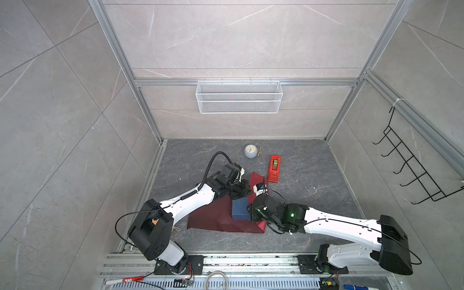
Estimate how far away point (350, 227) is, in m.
0.459
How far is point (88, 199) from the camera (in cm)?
66.7
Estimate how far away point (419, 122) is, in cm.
62.7
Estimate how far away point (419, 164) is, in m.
0.649
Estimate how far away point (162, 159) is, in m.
1.130
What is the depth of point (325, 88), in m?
0.983
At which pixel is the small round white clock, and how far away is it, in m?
(250, 151), 1.110 m
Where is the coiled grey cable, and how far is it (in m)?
(206, 285), 0.708 m
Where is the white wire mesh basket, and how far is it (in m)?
(209, 100), 0.952 m
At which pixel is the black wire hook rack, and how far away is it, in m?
(434, 193), 0.598 m
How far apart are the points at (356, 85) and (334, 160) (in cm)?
47.3
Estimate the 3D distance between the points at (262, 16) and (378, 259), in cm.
92.1
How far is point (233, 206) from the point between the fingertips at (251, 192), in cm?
11.6
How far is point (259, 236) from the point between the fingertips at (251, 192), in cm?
21.2
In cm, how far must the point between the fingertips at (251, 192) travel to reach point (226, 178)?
22.1
